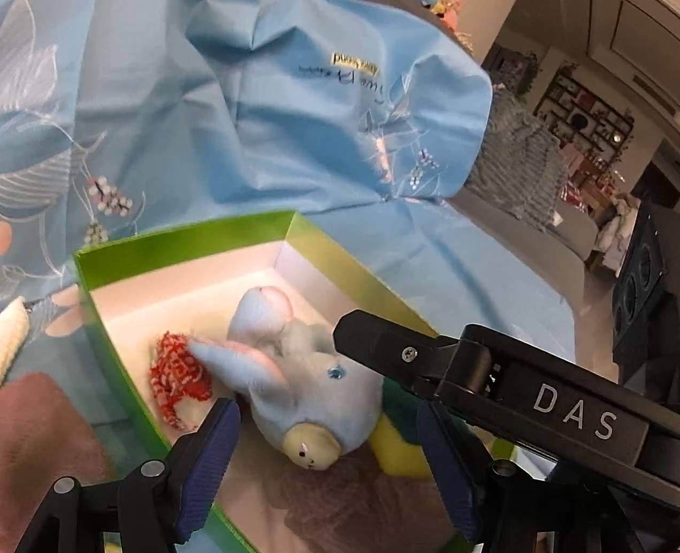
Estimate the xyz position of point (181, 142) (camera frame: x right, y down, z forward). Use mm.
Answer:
(-159, -142, 291)

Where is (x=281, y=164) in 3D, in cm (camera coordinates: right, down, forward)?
(-7.5, -14.8, 41.0)

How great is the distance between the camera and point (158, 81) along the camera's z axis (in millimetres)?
208

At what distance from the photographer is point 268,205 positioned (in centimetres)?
41.5

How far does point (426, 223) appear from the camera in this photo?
1.923 feet

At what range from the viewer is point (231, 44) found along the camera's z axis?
28.0 centimetres

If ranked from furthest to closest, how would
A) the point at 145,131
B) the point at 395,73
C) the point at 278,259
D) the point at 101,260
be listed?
the point at 395,73
the point at 278,259
the point at 145,131
the point at 101,260

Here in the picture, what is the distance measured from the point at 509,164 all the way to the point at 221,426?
128.6 centimetres

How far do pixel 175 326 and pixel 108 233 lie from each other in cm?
12.1

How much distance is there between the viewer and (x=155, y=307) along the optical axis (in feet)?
0.791

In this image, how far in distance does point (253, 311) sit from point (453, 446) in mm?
132

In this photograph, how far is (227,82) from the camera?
31.2cm

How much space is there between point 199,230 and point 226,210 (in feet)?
0.509

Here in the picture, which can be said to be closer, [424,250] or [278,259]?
[278,259]

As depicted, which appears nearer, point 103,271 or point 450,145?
point 103,271

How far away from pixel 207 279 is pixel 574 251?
1.354 meters

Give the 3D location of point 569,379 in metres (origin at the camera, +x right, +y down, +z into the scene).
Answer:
(0.053, 0.022, 0.060)

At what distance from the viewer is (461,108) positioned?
1.719ft

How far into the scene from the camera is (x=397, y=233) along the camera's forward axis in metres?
0.506

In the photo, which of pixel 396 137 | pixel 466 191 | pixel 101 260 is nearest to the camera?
pixel 101 260

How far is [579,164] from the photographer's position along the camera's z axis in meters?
2.305

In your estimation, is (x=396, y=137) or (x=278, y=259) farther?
(x=396, y=137)

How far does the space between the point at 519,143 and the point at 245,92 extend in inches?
45.52
